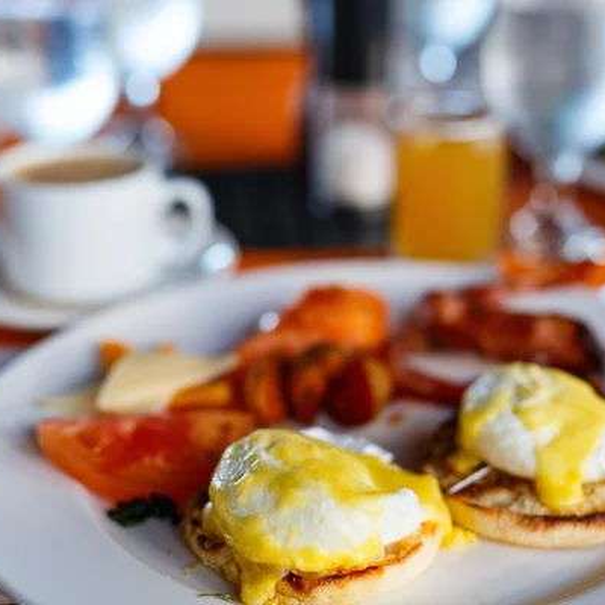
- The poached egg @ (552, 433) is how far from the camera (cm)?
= 56.3
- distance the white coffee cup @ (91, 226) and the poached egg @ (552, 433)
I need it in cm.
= 28.9
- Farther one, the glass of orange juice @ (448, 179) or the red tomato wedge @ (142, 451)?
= glass of orange juice
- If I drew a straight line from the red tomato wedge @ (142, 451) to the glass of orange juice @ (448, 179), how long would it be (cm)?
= 31.8
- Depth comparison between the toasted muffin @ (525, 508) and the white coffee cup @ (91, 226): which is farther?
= white coffee cup
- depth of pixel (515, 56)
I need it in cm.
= 79.8
